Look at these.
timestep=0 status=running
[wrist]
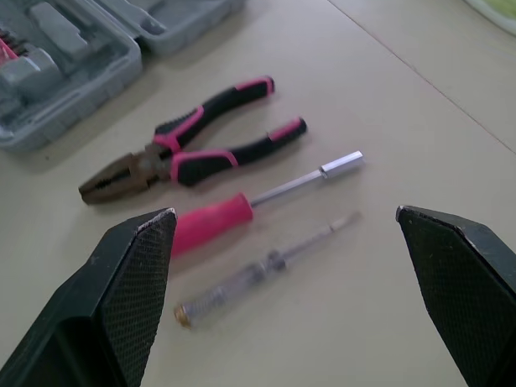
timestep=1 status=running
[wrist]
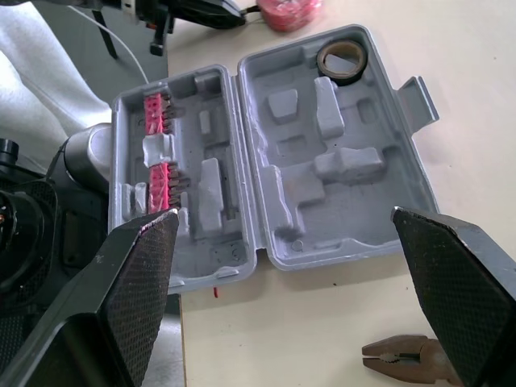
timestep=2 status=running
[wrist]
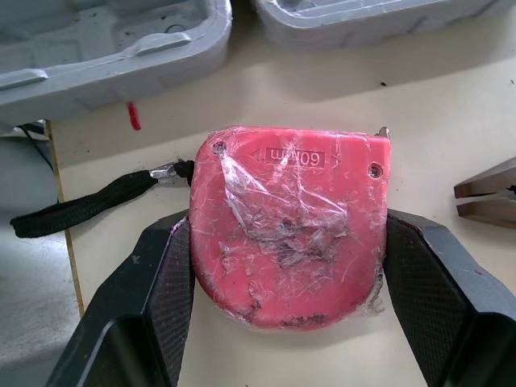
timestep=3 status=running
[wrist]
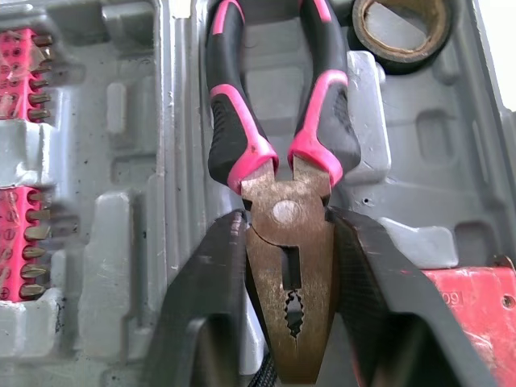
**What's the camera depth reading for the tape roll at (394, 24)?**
approximately 13.7 centimetres

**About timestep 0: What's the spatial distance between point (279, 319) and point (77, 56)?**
approximately 24.1 centimetres

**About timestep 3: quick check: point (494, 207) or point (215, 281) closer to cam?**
point (215, 281)

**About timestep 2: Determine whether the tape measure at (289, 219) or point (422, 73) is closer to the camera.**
the tape measure at (289, 219)

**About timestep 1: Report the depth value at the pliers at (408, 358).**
approximately 19.3 centimetres

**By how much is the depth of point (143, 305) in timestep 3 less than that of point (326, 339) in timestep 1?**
8.9 centimetres

